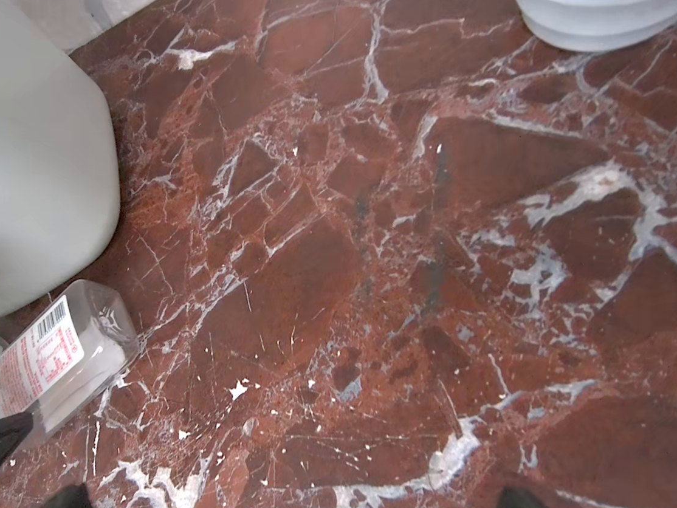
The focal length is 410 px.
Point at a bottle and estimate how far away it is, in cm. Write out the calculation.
Pixel: (73, 352)
Opposite edges: (17, 338), (82, 406)
Size in the image = sqrt((82 - 17)^2 + (406 - 338)^2) = 94 px
Real size: about 6.8 cm
Depth = focal length * real size / size in the image = 410 * 6.8 / 94 = 29.7 cm
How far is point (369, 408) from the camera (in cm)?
23.4
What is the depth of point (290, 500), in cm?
23.8
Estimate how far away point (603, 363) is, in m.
0.196
